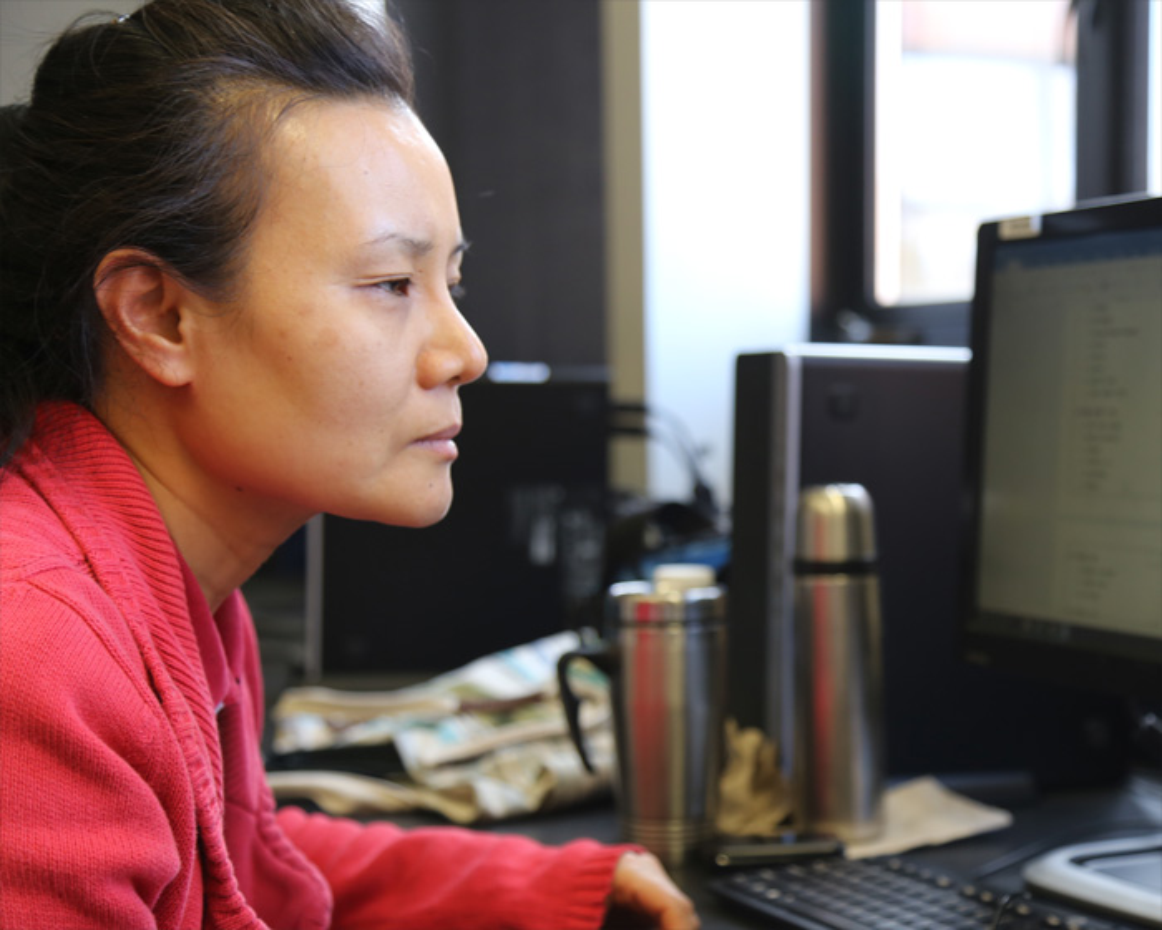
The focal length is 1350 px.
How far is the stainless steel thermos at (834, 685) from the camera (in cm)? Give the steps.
Edges: (840, 484), (838, 837)
Real size across the view ≈ 27.4 cm
Apparent size = √((840 − 838)² + (837 − 484)²) = 353 px
Depth = focal length × real size ÷ apparent size = 1350 × 27.4 ÷ 353 = 104.8 cm
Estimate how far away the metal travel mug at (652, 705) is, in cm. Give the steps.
Edges: (668, 582), (668, 864)
Real size across the view ≈ 22.0 cm
Apparent size = 864 − 582 = 282 px
Depth = focal length × real size ÷ apparent size = 1350 × 22.0 ÷ 282 = 105.3 cm
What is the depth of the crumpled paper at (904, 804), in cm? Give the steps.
Edges: (726, 741), (1012, 823)
Real size across the view ≈ 23.6 cm
Apparent size = √((1012 − 726)² + (823 − 741)²) = 298 px
Depth = focal length × real size ÷ apparent size = 1350 × 23.6 ÷ 298 = 106.9 cm
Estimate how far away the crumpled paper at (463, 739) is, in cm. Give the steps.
Edges: (269, 783), (611, 711)
Real size across the view ≈ 34.9 cm
Apparent size = √((611 − 269)² + (783 − 711)²) = 349 px
Depth = focal length × real size ÷ apparent size = 1350 × 34.9 ÷ 349 = 135.0 cm
